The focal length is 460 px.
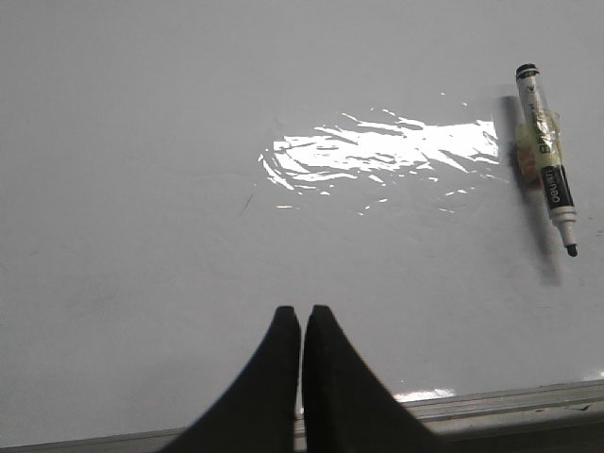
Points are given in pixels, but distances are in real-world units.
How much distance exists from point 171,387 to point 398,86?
0.809 ft

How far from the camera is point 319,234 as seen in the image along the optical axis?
0.955ft

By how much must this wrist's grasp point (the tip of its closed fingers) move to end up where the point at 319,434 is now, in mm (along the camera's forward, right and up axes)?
(-38, 3, -5)

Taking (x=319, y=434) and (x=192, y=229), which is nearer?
(x=319, y=434)

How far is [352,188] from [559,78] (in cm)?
18.1

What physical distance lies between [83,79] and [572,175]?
13.35 inches

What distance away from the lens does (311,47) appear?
0.344 metres

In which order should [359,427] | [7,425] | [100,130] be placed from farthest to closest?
[100,130], [7,425], [359,427]

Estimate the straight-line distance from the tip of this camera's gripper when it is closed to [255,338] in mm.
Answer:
156

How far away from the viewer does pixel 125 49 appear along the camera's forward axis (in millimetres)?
333

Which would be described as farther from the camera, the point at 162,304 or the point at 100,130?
the point at 100,130

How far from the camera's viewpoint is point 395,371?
264 millimetres

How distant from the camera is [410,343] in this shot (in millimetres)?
269

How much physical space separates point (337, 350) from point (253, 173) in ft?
0.732

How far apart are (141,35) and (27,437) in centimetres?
26.2

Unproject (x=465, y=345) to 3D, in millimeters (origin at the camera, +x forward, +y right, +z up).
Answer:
(271, 94, -80)

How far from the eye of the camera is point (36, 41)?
0.331m

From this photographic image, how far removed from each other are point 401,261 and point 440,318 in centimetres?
4.0

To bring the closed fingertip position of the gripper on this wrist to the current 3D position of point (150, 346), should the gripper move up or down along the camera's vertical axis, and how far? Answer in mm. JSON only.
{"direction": "down", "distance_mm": 44}

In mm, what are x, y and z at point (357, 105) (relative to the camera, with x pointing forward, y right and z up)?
(329, 39, 72)

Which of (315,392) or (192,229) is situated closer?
(315,392)

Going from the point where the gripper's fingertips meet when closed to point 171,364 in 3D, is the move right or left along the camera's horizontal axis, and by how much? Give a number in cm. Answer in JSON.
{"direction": "left", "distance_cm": 7.2}

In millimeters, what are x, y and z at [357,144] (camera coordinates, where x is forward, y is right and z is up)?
(317, 37, 43)

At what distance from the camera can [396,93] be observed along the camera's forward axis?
0.335 m

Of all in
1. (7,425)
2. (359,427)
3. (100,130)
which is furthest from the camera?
(100,130)

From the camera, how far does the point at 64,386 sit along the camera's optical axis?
248 millimetres

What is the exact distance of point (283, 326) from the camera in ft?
0.328
